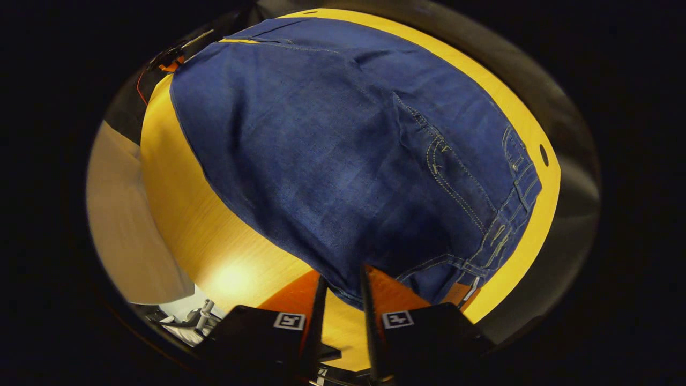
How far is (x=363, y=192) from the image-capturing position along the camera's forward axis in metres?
0.138

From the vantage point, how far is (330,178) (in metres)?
0.139

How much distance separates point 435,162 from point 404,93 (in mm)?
92

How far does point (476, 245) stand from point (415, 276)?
0.075 metres

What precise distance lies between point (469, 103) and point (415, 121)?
0.107 m

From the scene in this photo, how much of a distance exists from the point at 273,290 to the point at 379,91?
26.5cm

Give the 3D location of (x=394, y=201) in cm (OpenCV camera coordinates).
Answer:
(4.2, 0.4, 13.8)

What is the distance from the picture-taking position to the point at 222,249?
0.502 ft

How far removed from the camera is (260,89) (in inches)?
5.43

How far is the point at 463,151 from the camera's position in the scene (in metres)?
0.139

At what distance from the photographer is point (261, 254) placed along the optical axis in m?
0.152

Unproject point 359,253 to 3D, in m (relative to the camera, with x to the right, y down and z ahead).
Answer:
(0.013, 0.053, 0.135)

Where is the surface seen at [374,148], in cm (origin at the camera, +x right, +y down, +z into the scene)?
(2.6, -4.7, 13.9)

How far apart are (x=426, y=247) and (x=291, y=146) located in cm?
15.6

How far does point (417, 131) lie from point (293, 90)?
13.2cm

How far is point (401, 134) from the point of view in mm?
140

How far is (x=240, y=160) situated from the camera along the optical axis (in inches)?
5.51

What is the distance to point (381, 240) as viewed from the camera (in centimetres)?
13.5
